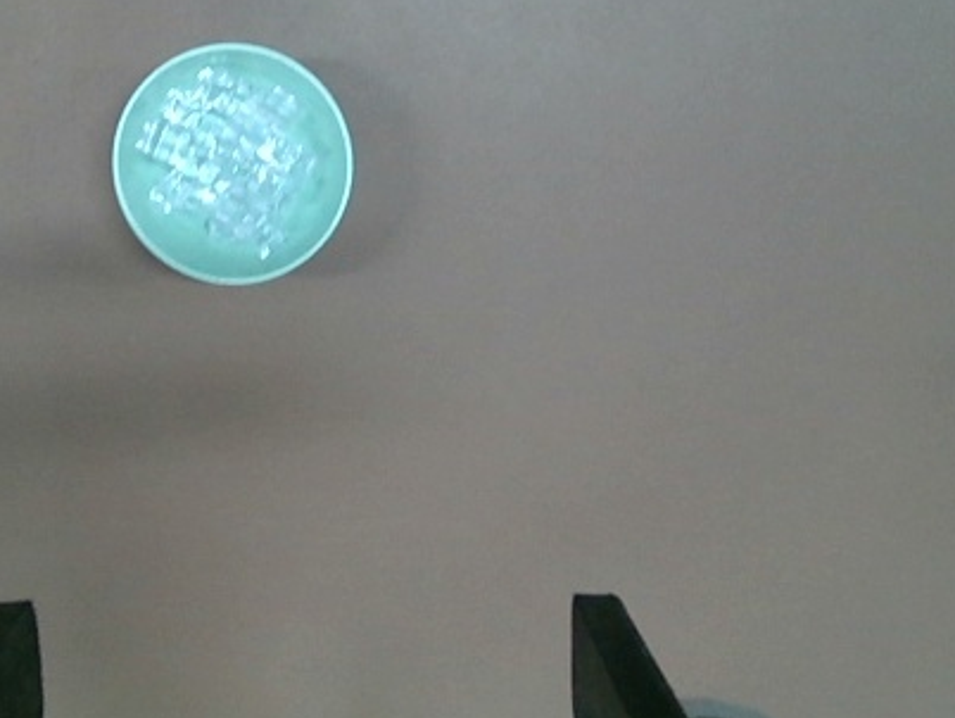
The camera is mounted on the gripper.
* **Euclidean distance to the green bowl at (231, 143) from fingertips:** 0.41m
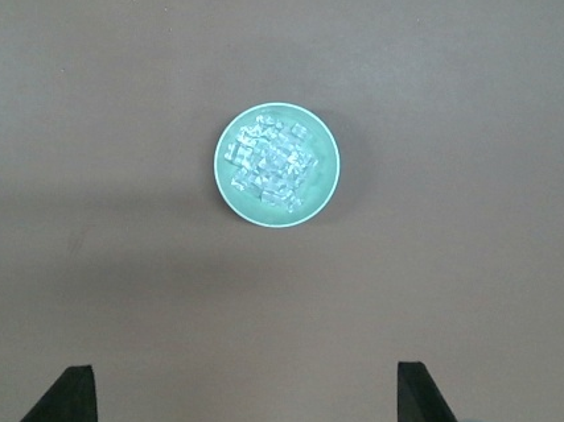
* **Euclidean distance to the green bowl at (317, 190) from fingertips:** 0.41m
